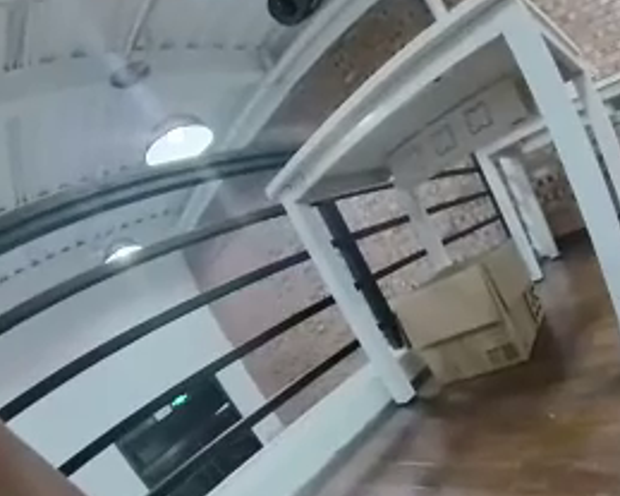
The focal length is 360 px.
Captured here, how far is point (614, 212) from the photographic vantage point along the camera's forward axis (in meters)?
0.465

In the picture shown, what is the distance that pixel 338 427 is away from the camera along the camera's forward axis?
1019 mm

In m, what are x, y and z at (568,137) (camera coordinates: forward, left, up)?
(0.506, -0.387, 0.208)

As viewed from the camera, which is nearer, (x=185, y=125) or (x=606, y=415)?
(x=606, y=415)

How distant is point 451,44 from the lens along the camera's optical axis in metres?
0.634

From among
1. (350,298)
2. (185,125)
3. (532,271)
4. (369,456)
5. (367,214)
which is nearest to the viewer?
(369,456)

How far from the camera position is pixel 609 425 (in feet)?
1.285

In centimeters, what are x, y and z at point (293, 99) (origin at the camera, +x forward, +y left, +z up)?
(374.4, 21.0, 139.8)

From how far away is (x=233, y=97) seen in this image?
14.485 feet

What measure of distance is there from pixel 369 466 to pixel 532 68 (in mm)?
890

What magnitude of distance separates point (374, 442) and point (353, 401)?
210mm

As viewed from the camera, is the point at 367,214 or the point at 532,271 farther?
the point at 367,214

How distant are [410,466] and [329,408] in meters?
0.442

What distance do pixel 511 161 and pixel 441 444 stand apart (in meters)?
1.812

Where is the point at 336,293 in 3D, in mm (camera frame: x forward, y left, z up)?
(1070, -71, -126)

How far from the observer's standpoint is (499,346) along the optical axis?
83.2 cm

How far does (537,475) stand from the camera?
399 millimetres

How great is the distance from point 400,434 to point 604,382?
0.527m

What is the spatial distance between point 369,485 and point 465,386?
15.28 inches

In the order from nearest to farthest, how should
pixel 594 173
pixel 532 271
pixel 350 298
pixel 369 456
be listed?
pixel 594 173, pixel 369 456, pixel 350 298, pixel 532 271

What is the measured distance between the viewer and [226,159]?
1.258 m

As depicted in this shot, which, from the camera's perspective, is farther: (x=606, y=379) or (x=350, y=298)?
(x=350, y=298)

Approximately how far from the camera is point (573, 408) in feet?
1.626
